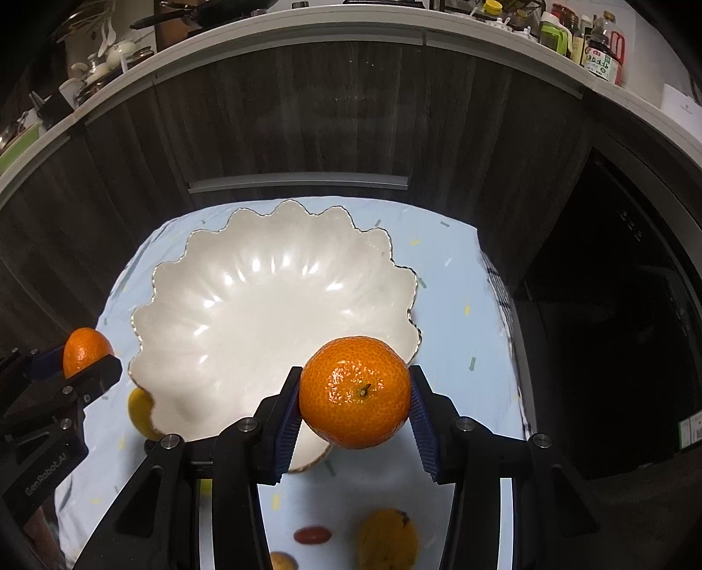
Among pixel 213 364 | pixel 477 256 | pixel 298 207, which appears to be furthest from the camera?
pixel 477 256

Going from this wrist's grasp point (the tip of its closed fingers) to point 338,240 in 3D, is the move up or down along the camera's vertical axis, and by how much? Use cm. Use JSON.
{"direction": "up", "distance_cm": 10.6}

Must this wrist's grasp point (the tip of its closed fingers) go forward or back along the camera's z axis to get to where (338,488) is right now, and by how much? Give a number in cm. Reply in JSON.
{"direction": "forward", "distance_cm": 6.2}

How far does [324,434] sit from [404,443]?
15.5cm

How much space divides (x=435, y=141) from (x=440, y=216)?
0.229 m

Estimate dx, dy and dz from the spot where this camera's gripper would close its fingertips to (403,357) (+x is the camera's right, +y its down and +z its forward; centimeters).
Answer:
(3.5, 0.5, 7.2)

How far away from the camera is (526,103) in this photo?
346 millimetres

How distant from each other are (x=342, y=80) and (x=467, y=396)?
0.544 metres

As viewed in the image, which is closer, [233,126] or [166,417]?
[166,417]

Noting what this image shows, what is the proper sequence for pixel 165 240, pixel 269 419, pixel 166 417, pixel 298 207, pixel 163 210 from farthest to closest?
1. pixel 163 210
2. pixel 165 240
3. pixel 298 207
4. pixel 166 417
5. pixel 269 419

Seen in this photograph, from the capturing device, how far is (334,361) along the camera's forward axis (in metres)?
0.098

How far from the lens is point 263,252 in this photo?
31.1cm

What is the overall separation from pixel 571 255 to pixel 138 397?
80.2 centimetres

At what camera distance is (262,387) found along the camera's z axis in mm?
240

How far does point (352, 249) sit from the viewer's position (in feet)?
0.949

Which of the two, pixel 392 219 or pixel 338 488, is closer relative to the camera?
pixel 338 488

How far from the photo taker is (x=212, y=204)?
25.09 inches

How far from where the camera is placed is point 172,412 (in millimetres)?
183

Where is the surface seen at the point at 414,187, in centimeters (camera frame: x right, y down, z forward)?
(13.6, -26.8, 57.3)

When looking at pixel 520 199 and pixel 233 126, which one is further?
pixel 520 199

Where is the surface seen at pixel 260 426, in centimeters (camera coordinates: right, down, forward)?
(-2.8, 3.7, 7.2)

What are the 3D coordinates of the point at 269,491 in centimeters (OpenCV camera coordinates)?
(-7.6, 16.6, 18.6)

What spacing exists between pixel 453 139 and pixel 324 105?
272 mm

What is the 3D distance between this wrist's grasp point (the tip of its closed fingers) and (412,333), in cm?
8.9

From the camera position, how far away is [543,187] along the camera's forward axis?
494mm

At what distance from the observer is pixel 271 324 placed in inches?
11.08
